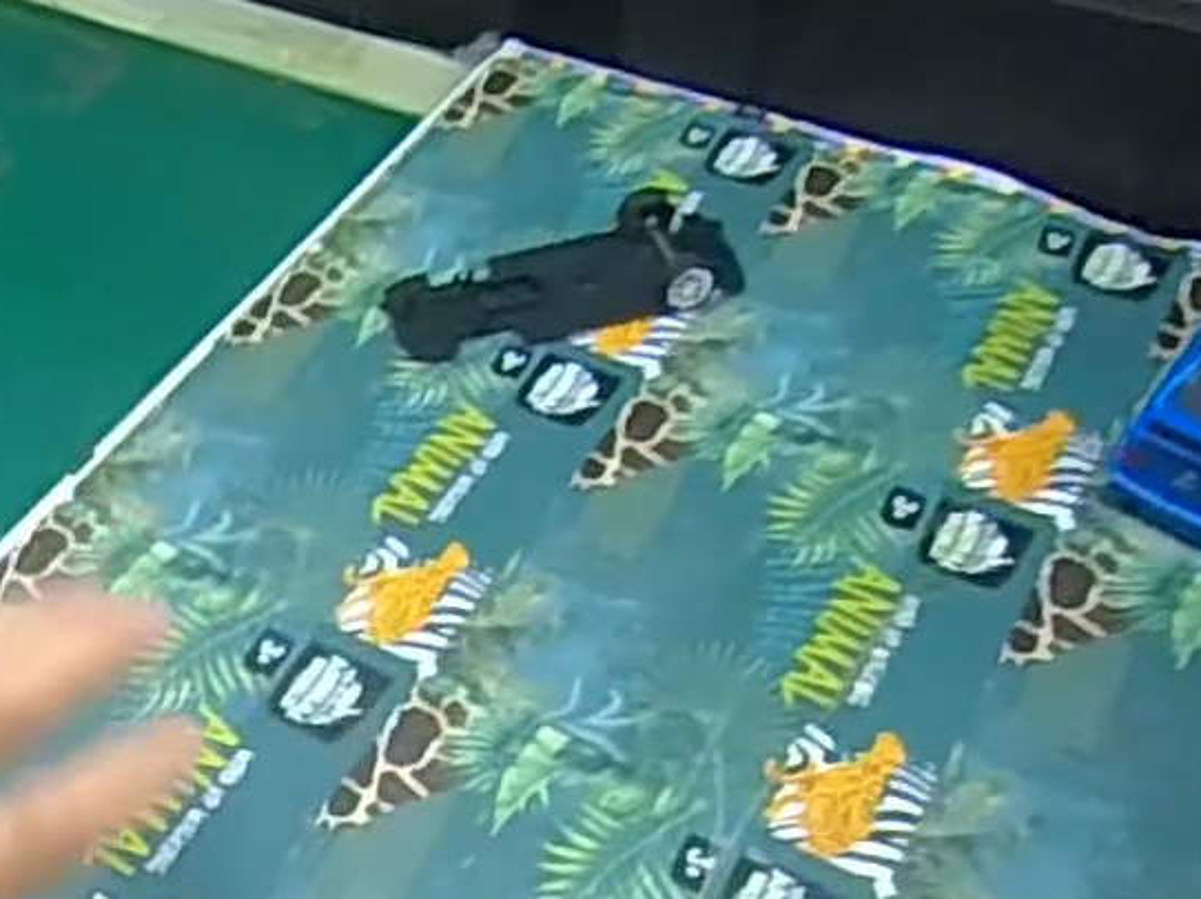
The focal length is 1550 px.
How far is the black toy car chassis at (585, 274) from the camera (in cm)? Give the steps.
Endpoints: (387, 318), (725, 234)
Actual span: about 12.2 cm
Apparent span = sqrt((725 - 387)^2 + (318 - 234)^2) = 348 px
Depth = focal length * actual span / apparent span = 1550 * 12.2 / 348 = 54.3 cm
